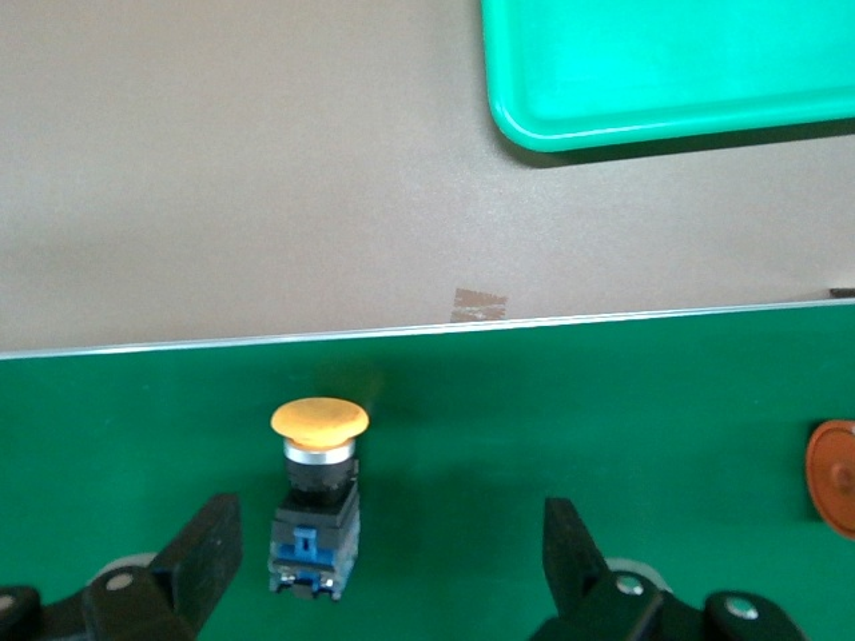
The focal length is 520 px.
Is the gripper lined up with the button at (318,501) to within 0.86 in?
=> No.
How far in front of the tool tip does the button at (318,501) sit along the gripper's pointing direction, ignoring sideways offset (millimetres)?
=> 41
